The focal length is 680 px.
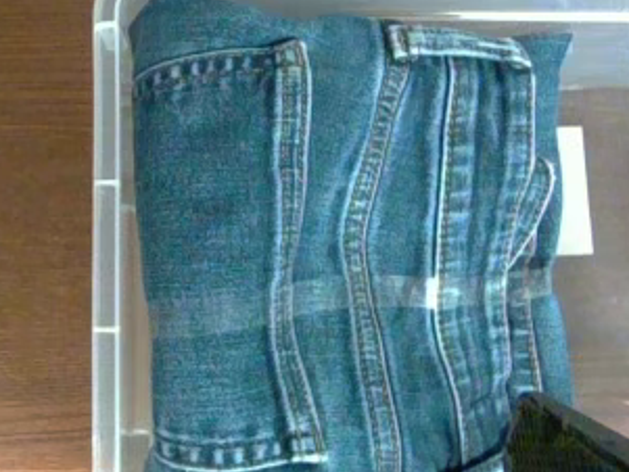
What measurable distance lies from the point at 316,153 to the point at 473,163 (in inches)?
2.69

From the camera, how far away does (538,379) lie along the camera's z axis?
0.33 metres

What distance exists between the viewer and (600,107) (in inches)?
16.68

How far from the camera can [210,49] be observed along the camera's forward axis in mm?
229

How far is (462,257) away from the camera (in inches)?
11.58

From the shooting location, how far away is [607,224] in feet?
1.38

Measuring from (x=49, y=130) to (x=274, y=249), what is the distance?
0.19 metres

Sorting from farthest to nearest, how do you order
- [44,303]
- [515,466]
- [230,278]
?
[44,303], [230,278], [515,466]

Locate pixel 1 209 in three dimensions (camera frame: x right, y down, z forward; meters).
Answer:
(-0.171, -0.014, 0.349)

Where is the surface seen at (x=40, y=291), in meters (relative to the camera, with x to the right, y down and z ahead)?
(-0.148, 0.031, 0.352)

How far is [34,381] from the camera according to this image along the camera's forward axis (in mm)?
349

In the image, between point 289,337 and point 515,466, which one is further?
point 289,337

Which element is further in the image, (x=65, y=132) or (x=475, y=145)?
(x=65, y=132)

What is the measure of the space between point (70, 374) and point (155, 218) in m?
0.17

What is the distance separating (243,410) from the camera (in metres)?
0.23

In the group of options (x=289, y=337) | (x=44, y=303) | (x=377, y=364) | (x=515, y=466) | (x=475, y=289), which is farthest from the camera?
(x=44, y=303)

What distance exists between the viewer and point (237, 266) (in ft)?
0.75

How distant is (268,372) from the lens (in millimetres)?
237

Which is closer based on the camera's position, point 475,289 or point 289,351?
point 289,351

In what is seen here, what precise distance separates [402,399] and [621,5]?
19.0 centimetres

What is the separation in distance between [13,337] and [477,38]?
0.27m

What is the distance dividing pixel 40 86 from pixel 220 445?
0.774 feet

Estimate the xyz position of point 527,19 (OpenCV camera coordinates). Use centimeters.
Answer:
(8.9, -9.3, 30.6)
